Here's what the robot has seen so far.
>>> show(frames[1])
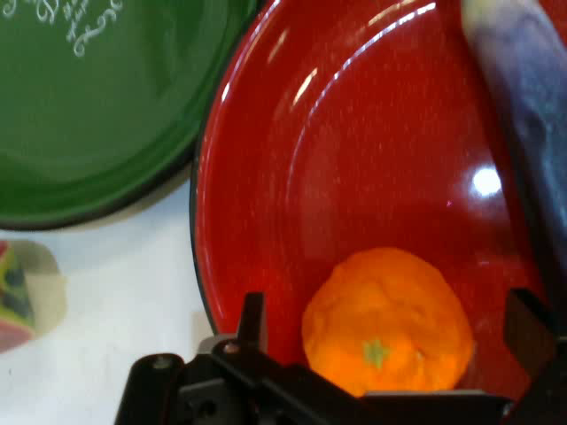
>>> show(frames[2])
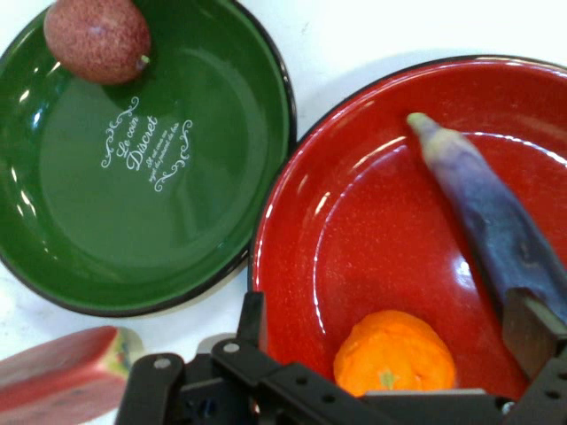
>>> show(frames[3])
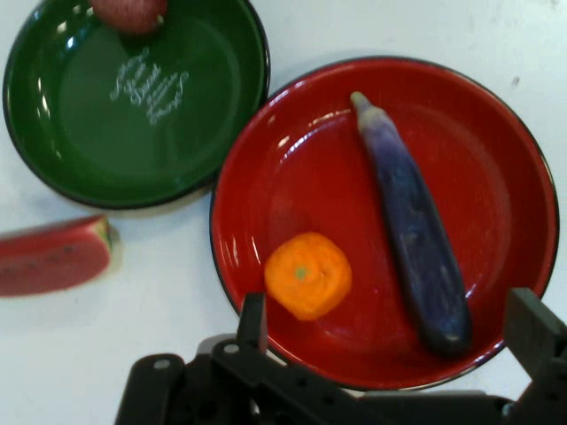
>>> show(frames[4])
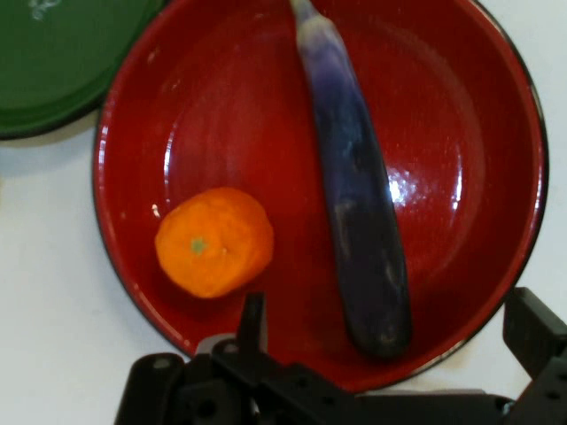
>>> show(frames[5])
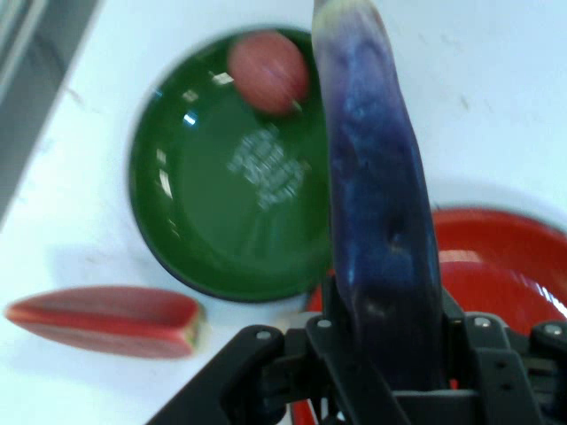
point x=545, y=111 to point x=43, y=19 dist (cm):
54.7
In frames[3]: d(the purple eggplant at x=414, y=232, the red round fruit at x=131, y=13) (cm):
27.7
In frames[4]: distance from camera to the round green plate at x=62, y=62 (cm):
34.6
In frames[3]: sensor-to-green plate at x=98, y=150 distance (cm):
45.8
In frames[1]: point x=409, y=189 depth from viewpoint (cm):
23.0
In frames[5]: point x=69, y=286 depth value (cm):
47.4
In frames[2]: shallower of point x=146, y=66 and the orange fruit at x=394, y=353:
orange fruit at x=394, y=353
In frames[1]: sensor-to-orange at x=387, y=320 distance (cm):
18.5
